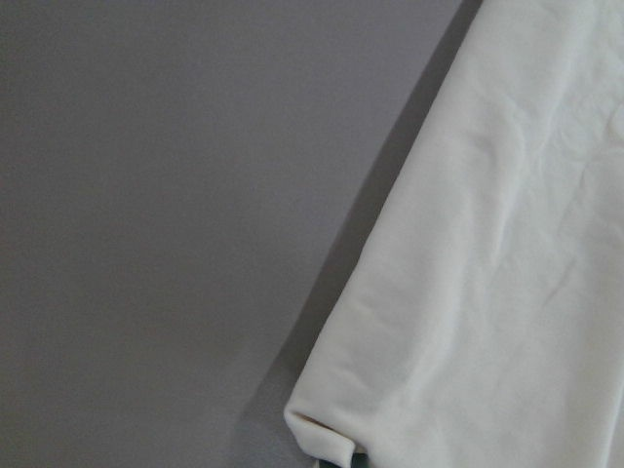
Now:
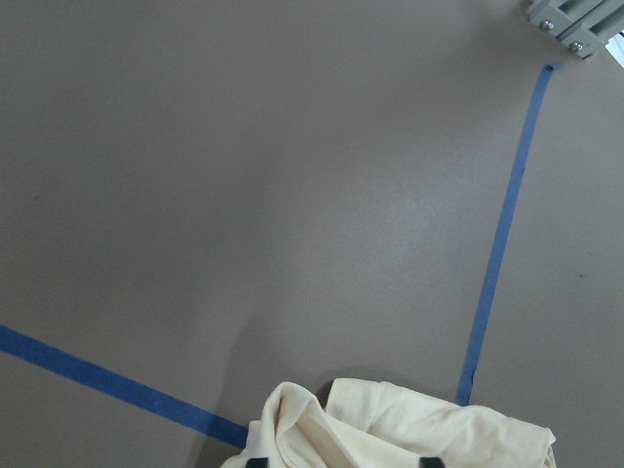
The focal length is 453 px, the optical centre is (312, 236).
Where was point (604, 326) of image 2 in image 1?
out of view
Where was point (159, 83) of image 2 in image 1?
out of view
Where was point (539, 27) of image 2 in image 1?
out of view
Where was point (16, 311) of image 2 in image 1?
out of view
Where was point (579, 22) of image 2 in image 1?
out of view
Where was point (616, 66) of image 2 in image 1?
out of view
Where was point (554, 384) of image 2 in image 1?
out of view
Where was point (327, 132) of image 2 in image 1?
out of view
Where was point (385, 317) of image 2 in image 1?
out of view
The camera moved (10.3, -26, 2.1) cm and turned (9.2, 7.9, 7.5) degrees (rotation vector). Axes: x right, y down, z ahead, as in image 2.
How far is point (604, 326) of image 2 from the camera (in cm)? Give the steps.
Match in image 1: out of view, so can't triangulate
Estimated depth: about 32.7 cm
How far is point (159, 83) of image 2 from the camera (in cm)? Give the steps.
Match in image 1: out of view, so can't triangulate
Estimated depth: about 26.3 cm
